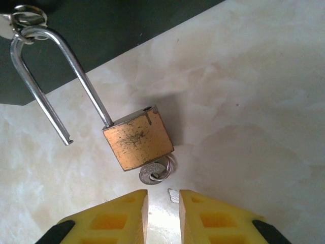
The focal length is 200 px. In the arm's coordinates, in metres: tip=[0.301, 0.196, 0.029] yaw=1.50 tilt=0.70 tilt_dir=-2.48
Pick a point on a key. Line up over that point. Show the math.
Key: at (154, 173)
Going straight down, the gripper lands at: (180, 189)
Error right in the picture ≈ -0.015 m
Error up in the picture ≈ 0.009 m
Picture right, in the arm's axes = (cos(yaw), sin(yaw)) = (cos(1.50), sin(1.50)) = (0.071, 0.997)
Picture up, in the arm's axes = (-sin(yaw), cos(yaw)) = (-0.997, 0.071)
Move = error right × picture right + error up × picture up = -0.015 × (0.071, 0.997) + 0.009 × (-0.997, 0.071) = (-0.010, -0.014) m
Target = tip + move = (0.301, 0.196) + (-0.010, -0.014) = (0.291, 0.182) m
Length of the move = √((-0.010)² + (-0.014)²) = 0.017 m
Lined up already (within 0.02 m)? 0.017 < 0.02, so yes
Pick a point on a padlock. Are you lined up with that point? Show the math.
Padlock: at (138, 142)
Going straight down, the gripper lands at: (180, 189)
Error right in the picture ≈ -0.014 m
Error up in the picture ≈ 0.027 m
Picture right, in the arm's axes = (cos(yaw), sin(yaw)) = (cos(1.50), sin(1.50)) = (0.071, 0.997)
Picture up, in the arm's axes = (-sin(yaw), cos(yaw)) = (-0.997, 0.071)
Move = error right × picture right + error up × picture up = -0.014 × (0.071, 0.997) + 0.027 × (-0.997, 0.071) = (-0.028, -0.012) m
Target = tip + move = (0.301, 0.196) + (-0.028, -0.012) = (0.273, 0.184) m
Length of the move = √((-0.028)² + (-0.012)²) = 0.030 m
Lined up (within 0.02 m)? 0.030 ≥ 0.02, so no
